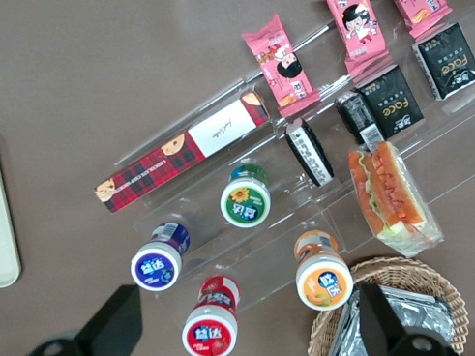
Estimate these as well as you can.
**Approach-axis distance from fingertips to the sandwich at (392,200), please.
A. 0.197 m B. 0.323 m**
A. 0.197 m

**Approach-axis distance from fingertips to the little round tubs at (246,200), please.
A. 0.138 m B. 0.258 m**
B. 0.258 m

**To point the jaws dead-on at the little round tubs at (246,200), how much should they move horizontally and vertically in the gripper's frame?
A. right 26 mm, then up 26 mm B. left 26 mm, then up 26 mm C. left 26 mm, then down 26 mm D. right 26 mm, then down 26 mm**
C. left 26 mm, then down 26 mm

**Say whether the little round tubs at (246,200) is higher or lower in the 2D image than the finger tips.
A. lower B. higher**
B. higher

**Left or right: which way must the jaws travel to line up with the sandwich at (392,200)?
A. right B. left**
A. right

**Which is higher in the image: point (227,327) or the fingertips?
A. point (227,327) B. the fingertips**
B. the fingertips

